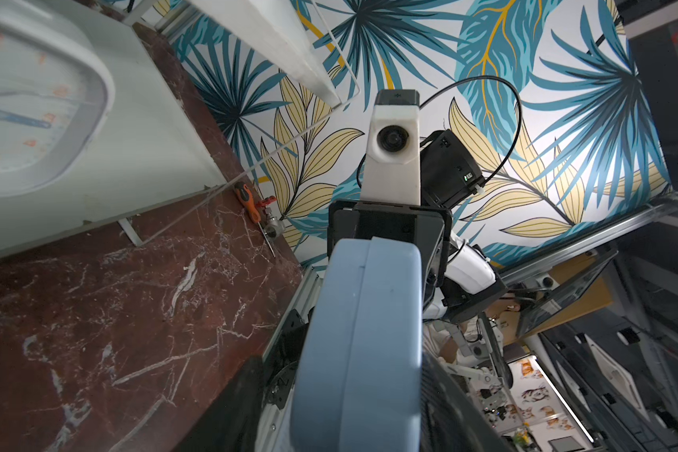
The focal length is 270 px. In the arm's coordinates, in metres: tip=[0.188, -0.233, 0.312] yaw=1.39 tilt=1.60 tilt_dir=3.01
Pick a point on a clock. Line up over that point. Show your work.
Clock: at (35, 83)
Going straight down, the gripper lands: below the image
Offset right in the image: about -0.146 m
Offset up in the image: about 0.064 m
Image right, in the arm's axes = (cos(yaw), sin(yaw)) = (cos(1.39), sin(1.39)) = (0.180, 0.984)
Image up, in the arm's axes = (-sin(yaw), cos(yaw)) = (-0.984, 0.180)
Move = offset right * image right + offset up * image up = -0.146 * (0.180, 0.984) + 0.064 * (-0.984, 0.180) = (-0.089, -0.132) m
Target = tip + move = (0.188, -0.233) + (-0.089, -0.132) = (0.099, -0.365) m
Length of the move = sqrt((-0.089)^2 + (-0.132)^2) = 0.159 m
Lined up before moving (within 0.02 m)? 0.159 >= 0.02, so no
